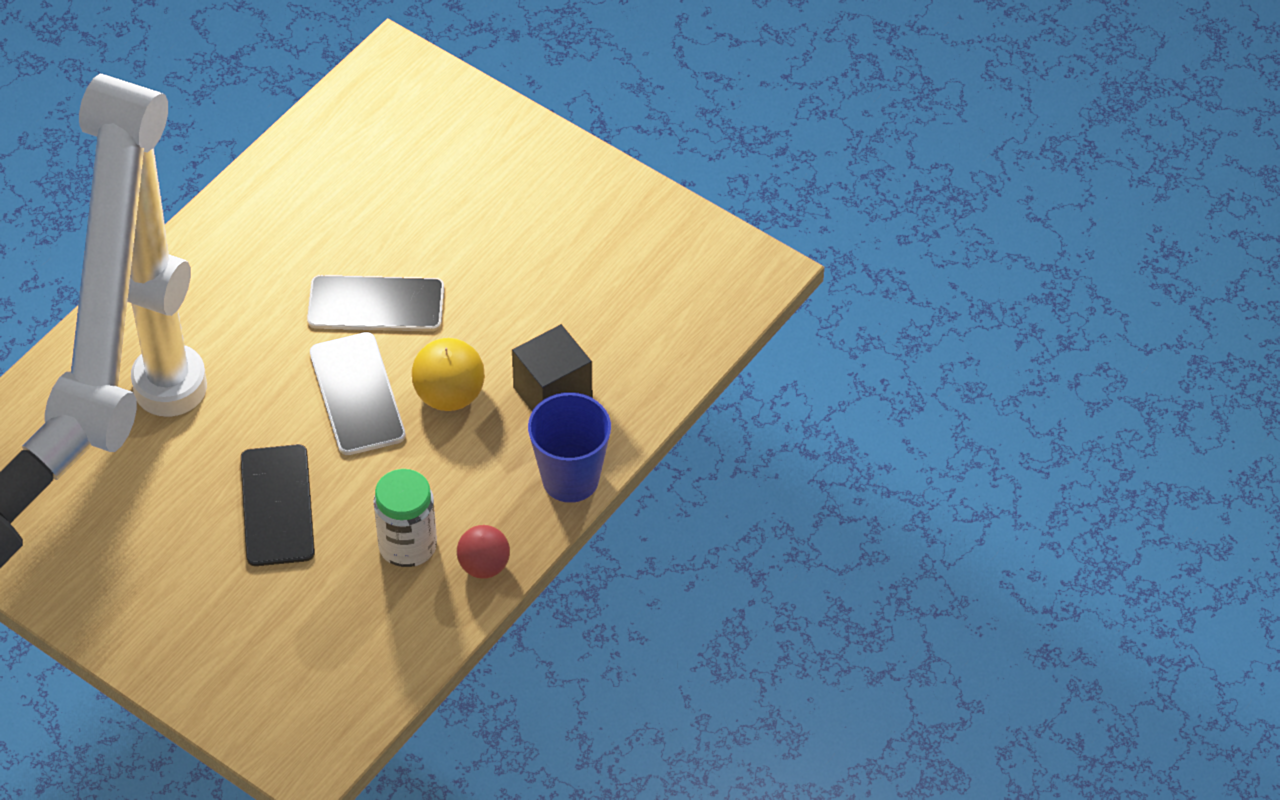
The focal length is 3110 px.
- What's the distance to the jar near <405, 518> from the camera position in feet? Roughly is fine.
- 11 feet
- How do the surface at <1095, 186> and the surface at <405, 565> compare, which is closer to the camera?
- the surface at <405, 565>
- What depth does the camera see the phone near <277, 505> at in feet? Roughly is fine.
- 11 feet
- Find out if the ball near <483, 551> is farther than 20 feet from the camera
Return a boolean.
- false
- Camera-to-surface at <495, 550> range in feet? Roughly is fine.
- 11 feet
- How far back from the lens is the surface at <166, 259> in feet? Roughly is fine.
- 11 feet
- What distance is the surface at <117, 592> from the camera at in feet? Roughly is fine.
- 11 feet
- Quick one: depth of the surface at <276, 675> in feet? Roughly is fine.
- 11 feet
